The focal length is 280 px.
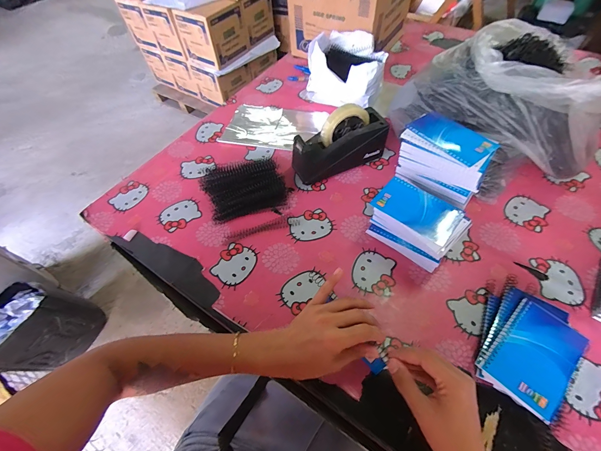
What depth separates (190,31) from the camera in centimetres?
186.9

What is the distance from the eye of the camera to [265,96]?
86.7 centimetres

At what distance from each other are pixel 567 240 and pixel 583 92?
279mm

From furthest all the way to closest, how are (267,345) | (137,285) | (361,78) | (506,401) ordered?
(137,285) > (361,78) > (506,401) > (267,345)

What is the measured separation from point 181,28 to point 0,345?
196.4 cm

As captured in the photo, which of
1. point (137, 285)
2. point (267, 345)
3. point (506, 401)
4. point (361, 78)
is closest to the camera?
point (267, 345)

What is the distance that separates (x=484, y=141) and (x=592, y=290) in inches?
11.95

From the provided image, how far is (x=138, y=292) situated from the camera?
151.9 centimetres

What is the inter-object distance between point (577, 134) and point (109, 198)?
926mm

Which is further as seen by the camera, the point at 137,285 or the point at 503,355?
the point at 137,285

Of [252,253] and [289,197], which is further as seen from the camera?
[289,197]

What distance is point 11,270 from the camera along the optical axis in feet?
4.048

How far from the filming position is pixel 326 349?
13.02 inches

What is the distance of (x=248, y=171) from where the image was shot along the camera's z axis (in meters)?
0.598

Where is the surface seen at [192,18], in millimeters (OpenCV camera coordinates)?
(-696, -1338, 1824)

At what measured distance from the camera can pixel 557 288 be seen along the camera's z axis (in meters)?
0.473

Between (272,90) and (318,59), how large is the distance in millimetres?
198

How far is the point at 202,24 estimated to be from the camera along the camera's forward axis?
1.811 meters

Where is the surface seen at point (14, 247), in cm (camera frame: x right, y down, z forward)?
(-186.7, 14.1, 184.3)

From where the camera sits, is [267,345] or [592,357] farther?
[592,357]

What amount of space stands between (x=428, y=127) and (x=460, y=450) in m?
0.451

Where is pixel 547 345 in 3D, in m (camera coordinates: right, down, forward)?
(0.335, 0.162, 0.383)

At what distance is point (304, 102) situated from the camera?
830mm
